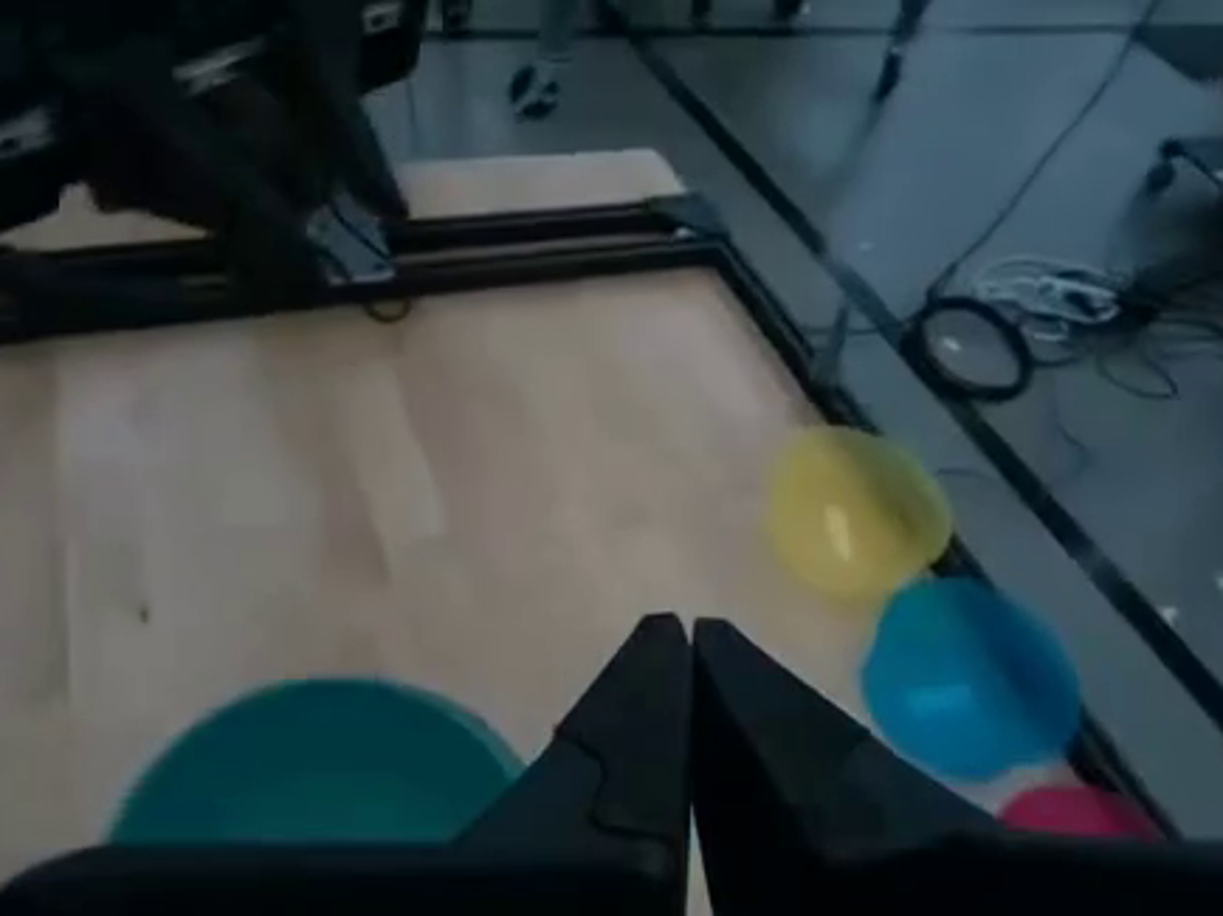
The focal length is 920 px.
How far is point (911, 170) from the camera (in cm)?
274.0
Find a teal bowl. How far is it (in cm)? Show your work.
Location: (336, 762)
Opposite edges: (155, 763), (516, 759)
Size in the image = √((516 - 155)² + (763 - 759)²) = 361 px
Physical size ≈ 12.6 cm
Depth = focal length × physical size / size in the image = 920 × 12.6 / 361 = 32.1 cm
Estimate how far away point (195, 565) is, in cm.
53.1
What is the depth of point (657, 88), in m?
2.84
